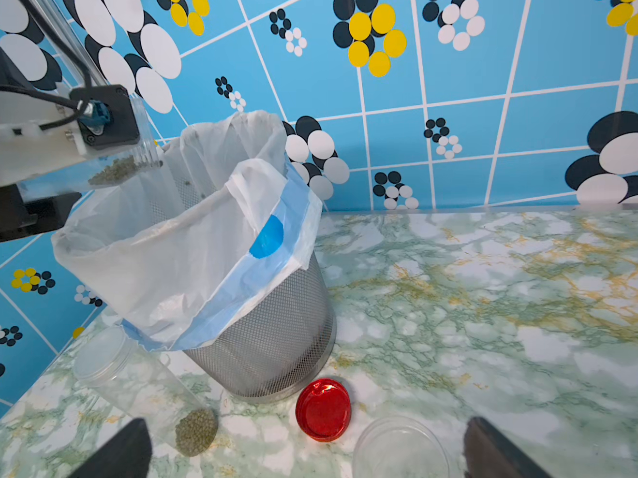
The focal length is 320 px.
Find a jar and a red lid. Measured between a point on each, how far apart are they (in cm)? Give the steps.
Jar: at (114, 365), depth ≈ 30.1 cm
Red lid: at (324, 404), depth ≈ 38.3 cm
Difference across the image ≈ 21.4 cm
Depth difference = 38.3 - 30.1 = 8.2 cm
Distance = √(difference across the image² + depth difference²) = √(21.4² + 8.2²) = 22.9 cm
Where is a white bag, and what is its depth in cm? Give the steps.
Position in the image: (182, 242)
Edge pixels: (107, 302), (288, 162)
Size in the image = √((288 - 107)² + (302 - 162)²) = 229 px
Actual size ≈ 18.4 cm
Depth = focal length × actual size / size in the image = 320 × 18.4 / 229 = 25.7 cm
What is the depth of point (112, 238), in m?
0.35
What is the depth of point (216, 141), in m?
0.41
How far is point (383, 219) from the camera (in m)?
0.60
